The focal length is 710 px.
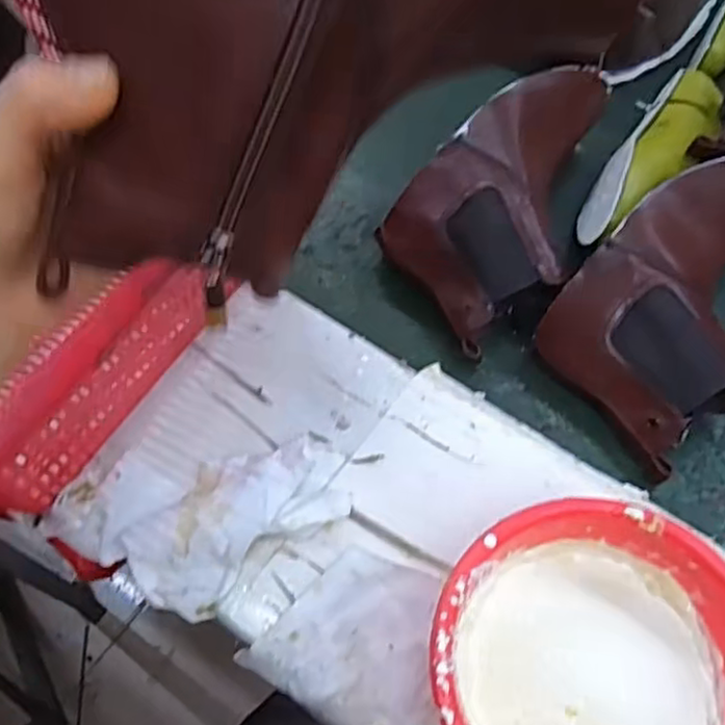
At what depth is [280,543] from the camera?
1.642 ft

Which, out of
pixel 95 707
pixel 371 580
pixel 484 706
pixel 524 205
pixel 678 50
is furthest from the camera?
pixel 95 707

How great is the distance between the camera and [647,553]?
1.463 feet

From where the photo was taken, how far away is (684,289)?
0.544 m

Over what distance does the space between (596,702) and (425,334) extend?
0.318 metres

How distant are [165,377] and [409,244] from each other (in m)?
0.230

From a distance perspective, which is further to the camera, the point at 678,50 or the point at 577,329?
the point at 678,50

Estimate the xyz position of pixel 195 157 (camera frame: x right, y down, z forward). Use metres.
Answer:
(-0.057, -0.068, 0.246)

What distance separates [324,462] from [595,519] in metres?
0.194

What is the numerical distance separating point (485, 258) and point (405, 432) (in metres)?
0.169

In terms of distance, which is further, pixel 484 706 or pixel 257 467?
pixel 257 467

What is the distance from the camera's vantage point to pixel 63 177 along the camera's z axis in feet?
0.868

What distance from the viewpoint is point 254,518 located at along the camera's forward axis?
1.582ft

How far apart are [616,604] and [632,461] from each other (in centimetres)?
13.5

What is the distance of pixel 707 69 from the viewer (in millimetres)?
730

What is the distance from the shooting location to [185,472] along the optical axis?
0.521 meters

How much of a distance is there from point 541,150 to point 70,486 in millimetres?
475

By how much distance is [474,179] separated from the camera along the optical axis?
609 mm

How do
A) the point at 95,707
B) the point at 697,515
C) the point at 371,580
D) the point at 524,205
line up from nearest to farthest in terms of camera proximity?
the point at 371,580, the point at 697,515, the point at 524,205, the point at 95,707

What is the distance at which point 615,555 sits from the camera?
0.469m

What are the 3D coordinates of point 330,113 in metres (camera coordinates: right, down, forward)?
(-0.012, -0.088, 0.261)

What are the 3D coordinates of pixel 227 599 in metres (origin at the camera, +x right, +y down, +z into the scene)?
(-0.094, 0.165, 0.482)

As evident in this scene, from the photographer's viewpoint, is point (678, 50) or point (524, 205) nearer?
point (524, 205)
